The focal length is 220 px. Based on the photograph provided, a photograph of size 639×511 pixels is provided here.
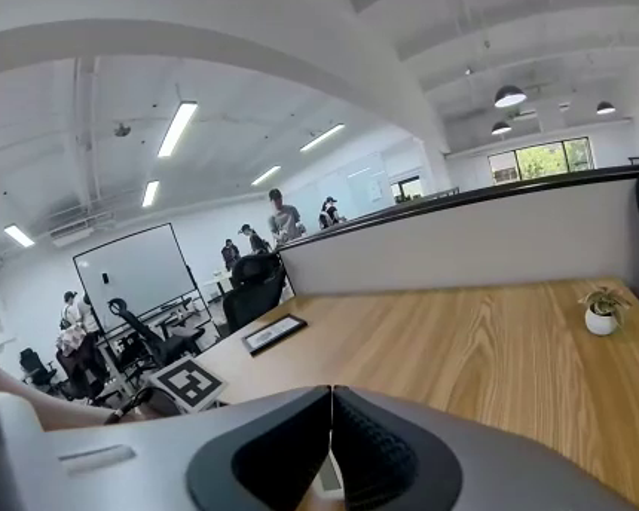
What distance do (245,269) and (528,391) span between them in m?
1.10

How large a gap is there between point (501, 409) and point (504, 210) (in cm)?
48.6

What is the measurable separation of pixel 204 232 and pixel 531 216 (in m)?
6.45

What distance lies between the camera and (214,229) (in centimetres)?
591.7

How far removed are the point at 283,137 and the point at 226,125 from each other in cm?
165.5

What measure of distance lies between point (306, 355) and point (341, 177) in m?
5.52

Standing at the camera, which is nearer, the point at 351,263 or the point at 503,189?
the point at 503,189

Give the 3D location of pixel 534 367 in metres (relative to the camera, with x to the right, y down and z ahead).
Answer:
(0.332, 0.165, 0.232)

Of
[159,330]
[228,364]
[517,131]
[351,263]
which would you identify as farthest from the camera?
[517,131]

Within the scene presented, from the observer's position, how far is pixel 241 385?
474 mm

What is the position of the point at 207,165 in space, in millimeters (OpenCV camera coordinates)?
(-2816, -2294, 5291)

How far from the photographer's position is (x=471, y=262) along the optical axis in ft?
1.84

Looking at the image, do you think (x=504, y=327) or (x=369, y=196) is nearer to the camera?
(x=504, y=327)

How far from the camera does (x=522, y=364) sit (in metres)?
0.25

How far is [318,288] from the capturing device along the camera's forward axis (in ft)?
3.32

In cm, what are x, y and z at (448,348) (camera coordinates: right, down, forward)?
(24.7, 17.5, 36.7)

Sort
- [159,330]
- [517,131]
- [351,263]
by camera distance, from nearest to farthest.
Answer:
[351,263] < [159,330] < [517,131]

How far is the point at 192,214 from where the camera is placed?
5.64 meters

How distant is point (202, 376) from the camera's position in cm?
22.8

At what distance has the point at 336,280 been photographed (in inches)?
36.33

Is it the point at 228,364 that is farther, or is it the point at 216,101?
the point at 216,101

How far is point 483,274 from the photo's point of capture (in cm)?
54.3

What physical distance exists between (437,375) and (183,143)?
538.8 centimetres
